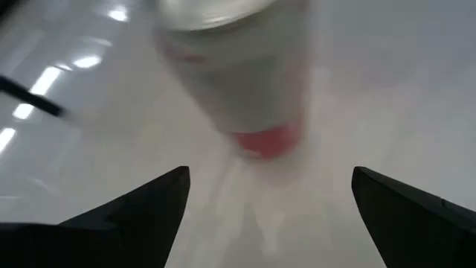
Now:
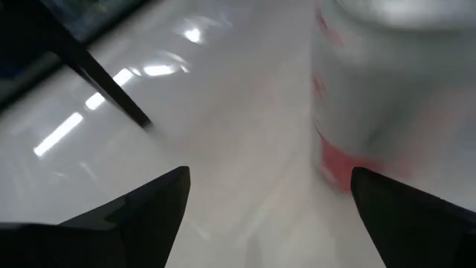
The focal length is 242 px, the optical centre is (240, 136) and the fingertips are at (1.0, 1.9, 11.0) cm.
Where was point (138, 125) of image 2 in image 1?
[53, 115]
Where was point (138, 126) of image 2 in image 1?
[54, 116]
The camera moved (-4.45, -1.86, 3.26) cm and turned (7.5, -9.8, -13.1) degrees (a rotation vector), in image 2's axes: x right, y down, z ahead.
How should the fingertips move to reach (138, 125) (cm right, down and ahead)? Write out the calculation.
Match in image 1: (53, 115)
Lens distortion: too large to triangulate
Depth by eye ≈ 24.8 cm
Right of the camera = (x - centre x) * depth / focal length = (138 - 240) * 24.8 / 242 = -10.5 cm
Down from the camera = (y - centre y) * depth / focal length = (125 - 136) * 24.8 / 242 = -1.1 cm
Offset = (right, down, depth) - fingertips = (-10.5, -1.1, 24.8) - (1.0, 1.9, 11.0) = (-11.5, -3.0, 13.8) cm
Would the fingertips close on that exact spot? no
